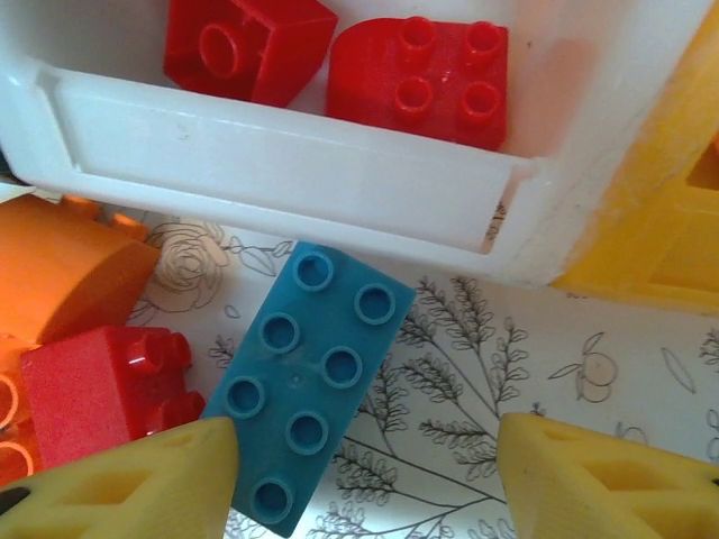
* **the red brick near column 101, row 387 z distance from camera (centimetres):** 9.3
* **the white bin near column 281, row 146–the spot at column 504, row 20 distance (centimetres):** 9.1
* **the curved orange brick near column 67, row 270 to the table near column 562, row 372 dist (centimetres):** 12.7
